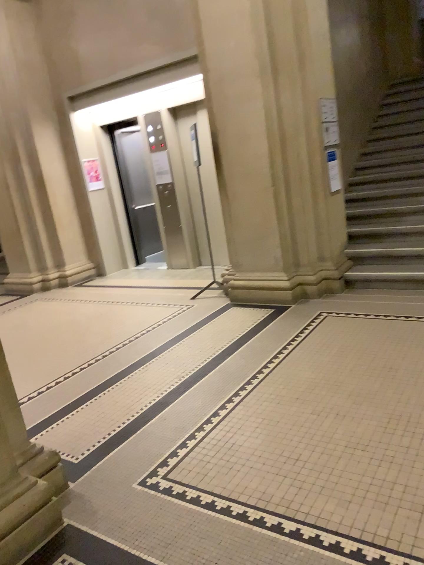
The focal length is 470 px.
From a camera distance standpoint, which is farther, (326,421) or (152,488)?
(326,421)

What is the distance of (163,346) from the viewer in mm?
3926

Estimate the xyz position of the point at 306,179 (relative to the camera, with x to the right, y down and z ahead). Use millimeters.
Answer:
(914, -929, 4465)

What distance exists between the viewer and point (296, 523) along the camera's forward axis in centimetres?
184

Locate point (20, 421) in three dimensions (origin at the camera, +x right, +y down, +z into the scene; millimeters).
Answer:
(-835, 635, 2049)

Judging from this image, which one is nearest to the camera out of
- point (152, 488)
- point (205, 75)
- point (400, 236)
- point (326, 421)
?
point (152, 488)

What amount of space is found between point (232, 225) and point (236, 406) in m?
2.34

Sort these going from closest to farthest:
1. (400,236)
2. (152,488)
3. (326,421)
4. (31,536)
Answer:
(31,536) → (152,488) → (326,421) → (400,236)

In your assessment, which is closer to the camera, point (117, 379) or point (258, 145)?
point (117, 379)

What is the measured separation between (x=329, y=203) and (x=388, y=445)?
2.87 metres

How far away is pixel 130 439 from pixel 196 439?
38 centimetres

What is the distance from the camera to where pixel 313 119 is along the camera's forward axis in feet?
14.3

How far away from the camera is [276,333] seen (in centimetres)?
379

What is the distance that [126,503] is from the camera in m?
2.11

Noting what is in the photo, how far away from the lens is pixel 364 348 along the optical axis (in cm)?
327

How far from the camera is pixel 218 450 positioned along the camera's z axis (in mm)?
2385

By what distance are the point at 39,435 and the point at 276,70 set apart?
3532 millimetres

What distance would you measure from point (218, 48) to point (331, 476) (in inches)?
146

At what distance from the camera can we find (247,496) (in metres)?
2.03

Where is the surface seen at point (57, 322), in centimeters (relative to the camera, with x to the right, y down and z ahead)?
(-164, 49, 500)

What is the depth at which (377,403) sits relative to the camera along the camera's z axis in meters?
2.56

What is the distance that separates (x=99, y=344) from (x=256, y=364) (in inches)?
62.5

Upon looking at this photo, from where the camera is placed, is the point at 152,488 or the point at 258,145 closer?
the point at 152,488
